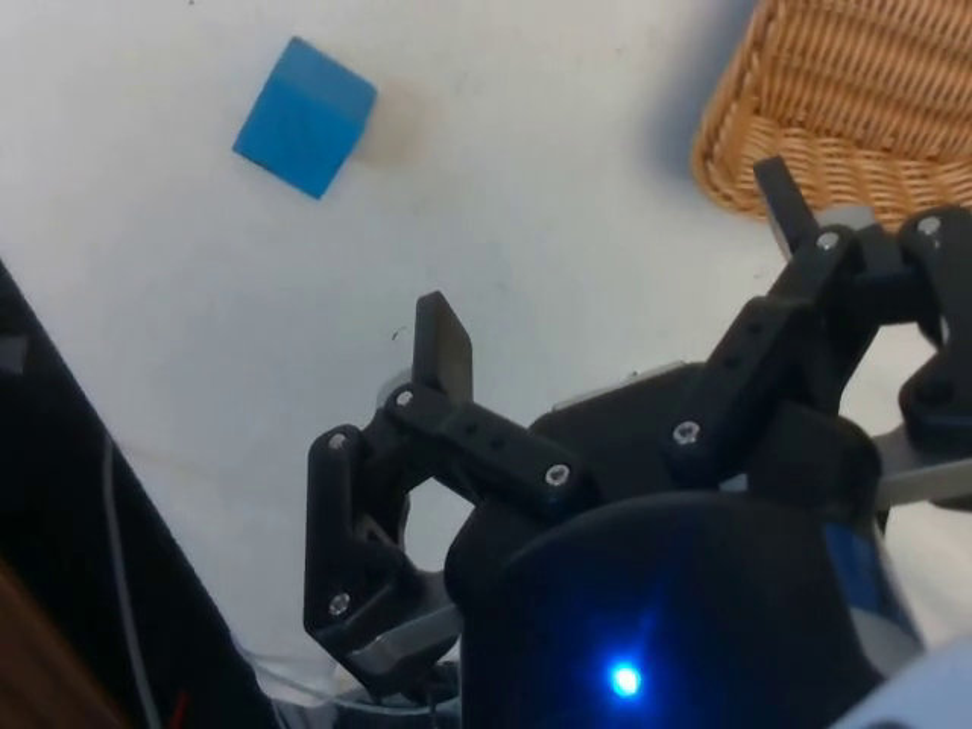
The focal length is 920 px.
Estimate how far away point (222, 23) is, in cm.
47.1
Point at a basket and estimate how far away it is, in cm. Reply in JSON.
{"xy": [851, 91], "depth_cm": 45.6}
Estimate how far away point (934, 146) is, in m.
0.47
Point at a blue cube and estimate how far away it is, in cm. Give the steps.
Location: (304, 117)
Endpoints: (274, 174), (340, 64)
Apparent size = √((340 - 274)² + (174 - 64)²) = 128 px
True size ≈ 6.6 cm
Distance from the camera = focal length · true size / apparent size = 920 · 6.6 / 128 = 47.4 cm
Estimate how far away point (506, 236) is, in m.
0.54
